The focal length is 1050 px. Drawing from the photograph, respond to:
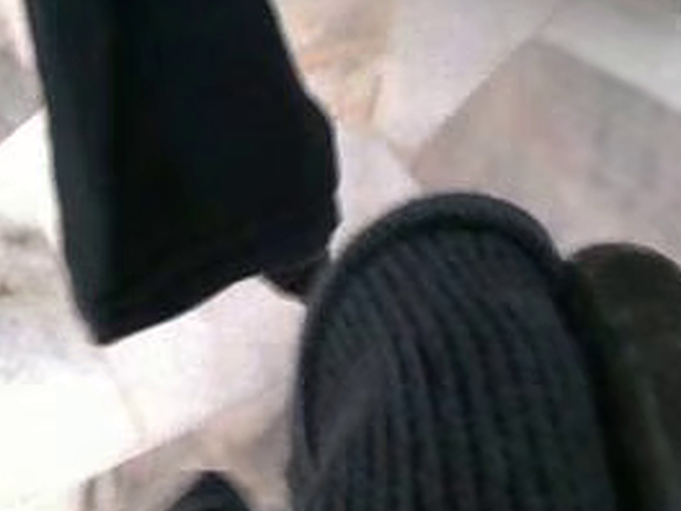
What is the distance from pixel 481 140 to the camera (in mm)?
923

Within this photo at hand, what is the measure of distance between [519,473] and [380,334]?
0.01 m

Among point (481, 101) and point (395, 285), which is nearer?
point (395, 285)

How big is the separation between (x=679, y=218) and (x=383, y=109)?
10.93 inches

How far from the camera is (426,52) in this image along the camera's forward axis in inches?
38.61

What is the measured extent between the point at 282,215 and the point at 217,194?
0.03 meters

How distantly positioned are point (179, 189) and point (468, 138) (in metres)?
0.58

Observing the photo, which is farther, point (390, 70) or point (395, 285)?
point (390, 70)

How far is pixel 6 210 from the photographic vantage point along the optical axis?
36.79 inches

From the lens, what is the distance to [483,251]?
73 millimetres

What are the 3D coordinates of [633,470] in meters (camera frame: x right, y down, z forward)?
(0.018, 0.013, 0.064)

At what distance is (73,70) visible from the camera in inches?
12.92

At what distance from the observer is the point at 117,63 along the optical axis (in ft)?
1.09

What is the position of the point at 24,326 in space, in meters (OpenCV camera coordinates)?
(-0.259, 0.059, 0.870)

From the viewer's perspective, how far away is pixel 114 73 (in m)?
0.33

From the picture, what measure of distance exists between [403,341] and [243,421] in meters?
0.75

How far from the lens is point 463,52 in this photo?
97.7 centimetres

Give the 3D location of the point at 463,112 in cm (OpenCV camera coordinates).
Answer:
(11.0, -12.7, 94.1)

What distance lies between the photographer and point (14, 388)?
0.84 meters

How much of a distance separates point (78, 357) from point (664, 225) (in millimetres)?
490
